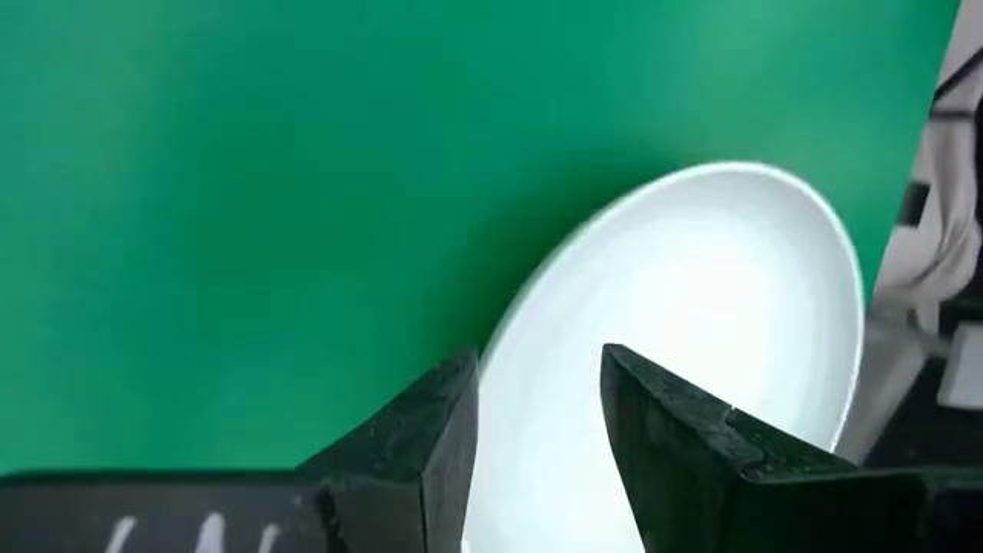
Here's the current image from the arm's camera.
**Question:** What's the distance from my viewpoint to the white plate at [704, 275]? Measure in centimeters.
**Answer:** Depth: 21.5 cm.

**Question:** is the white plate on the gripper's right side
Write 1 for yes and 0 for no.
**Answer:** 1

